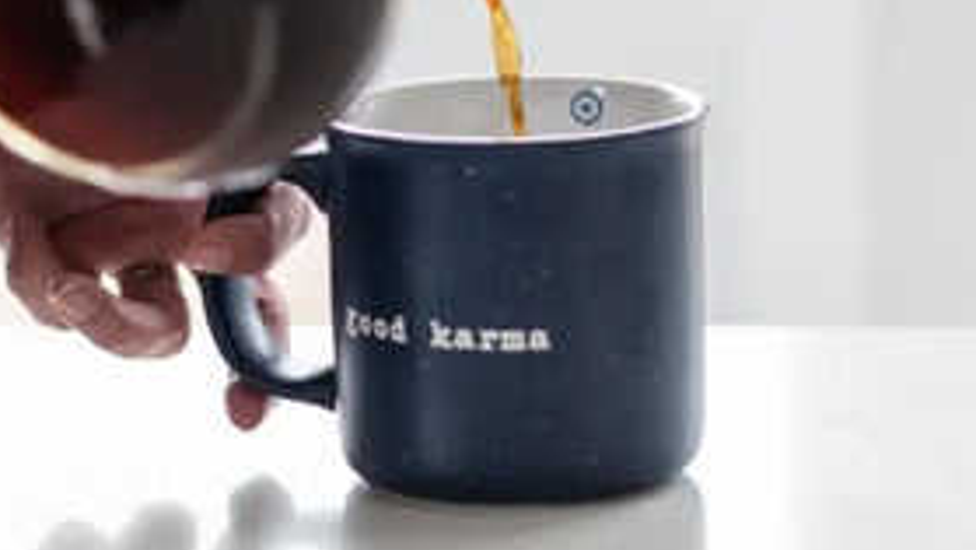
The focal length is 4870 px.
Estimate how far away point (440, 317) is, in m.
1.10
